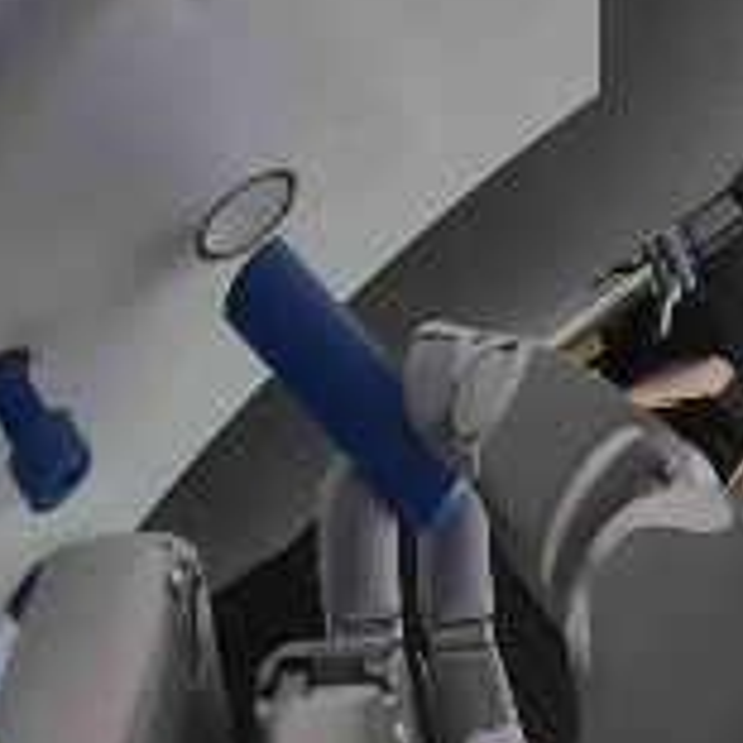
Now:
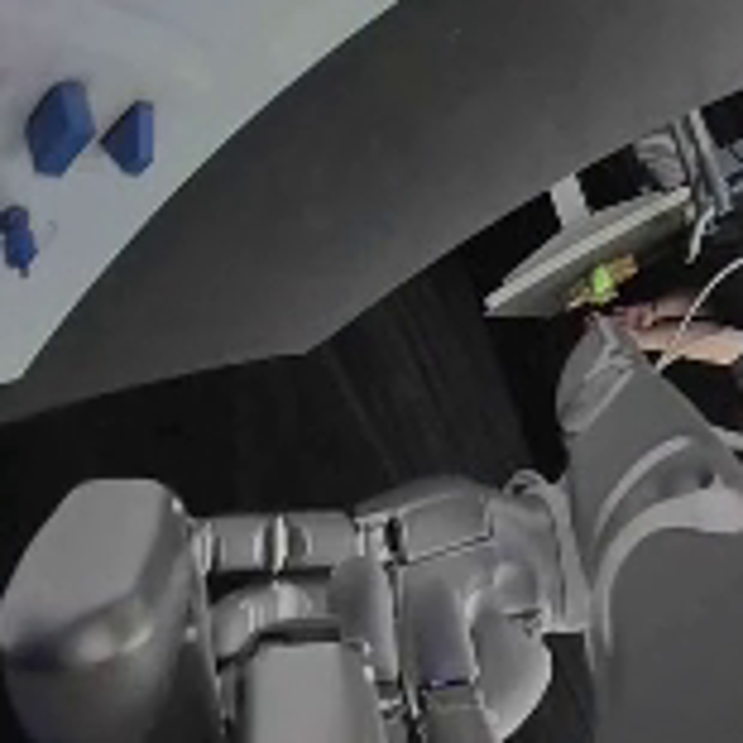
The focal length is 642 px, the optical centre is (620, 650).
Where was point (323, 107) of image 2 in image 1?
[268, 412]
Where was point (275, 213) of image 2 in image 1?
[231, 498]
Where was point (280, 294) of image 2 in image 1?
[249, 538]
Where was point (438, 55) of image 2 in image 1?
[395, 312]
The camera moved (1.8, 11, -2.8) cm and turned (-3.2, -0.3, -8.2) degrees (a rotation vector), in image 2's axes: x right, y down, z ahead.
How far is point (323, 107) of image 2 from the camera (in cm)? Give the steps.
Match in image 1: (268, 412)
Lens distortion: too large to triangulate
Estimated depth: about 26.8 cm
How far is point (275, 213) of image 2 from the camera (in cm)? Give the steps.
Match in image 1: (231, 498)
Lens distortion: too large to triangulate
Estimated depth: about 34.5 cm
